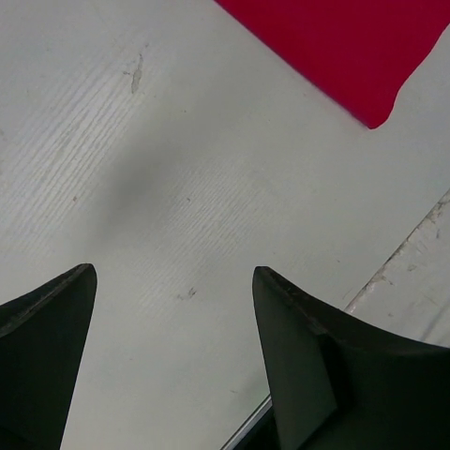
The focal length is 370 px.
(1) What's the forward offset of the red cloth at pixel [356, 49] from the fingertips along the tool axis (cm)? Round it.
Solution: About 22 centimetres.
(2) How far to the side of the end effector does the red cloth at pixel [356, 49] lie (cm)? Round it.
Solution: My estimate is 14 centimetres right.
